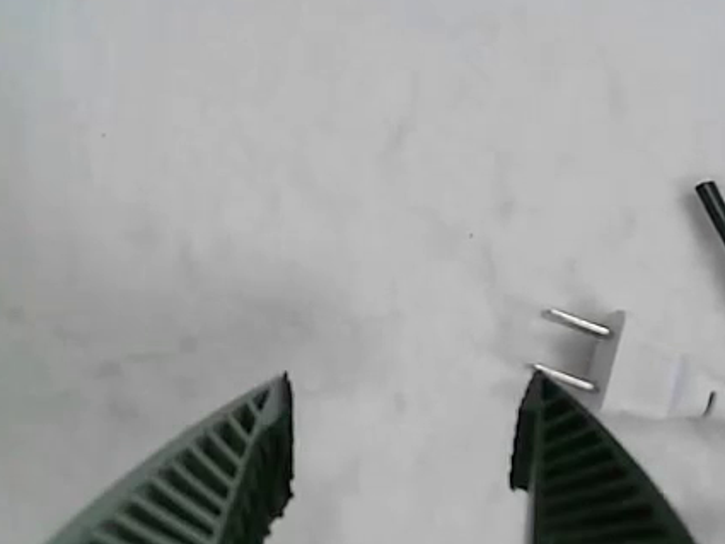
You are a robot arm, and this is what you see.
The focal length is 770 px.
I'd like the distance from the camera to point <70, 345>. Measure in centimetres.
18.8 centimeters
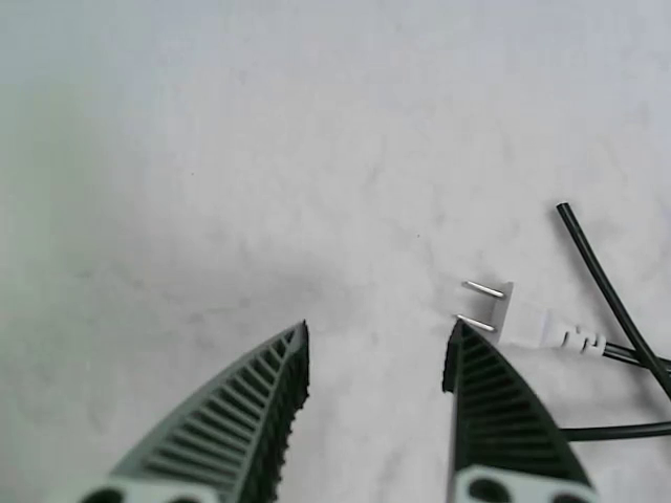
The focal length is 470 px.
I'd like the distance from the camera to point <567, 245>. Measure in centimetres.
18.4 centimeters
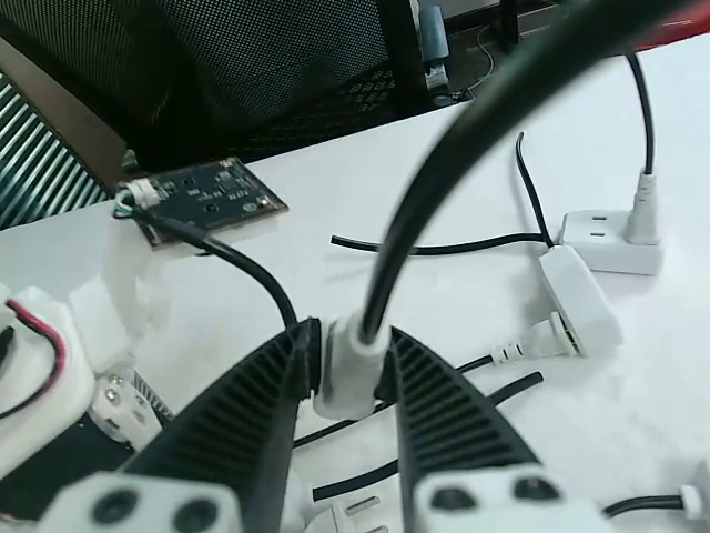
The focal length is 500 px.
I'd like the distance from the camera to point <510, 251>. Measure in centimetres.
29.9 centimeters
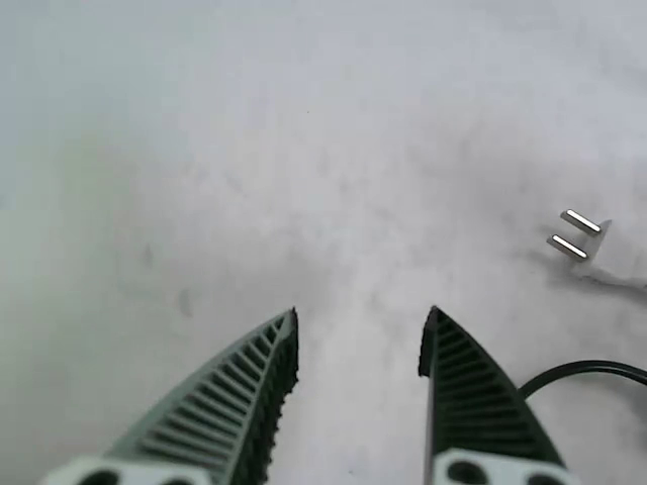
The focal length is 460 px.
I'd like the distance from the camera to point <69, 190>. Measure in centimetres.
21.2 centimeters
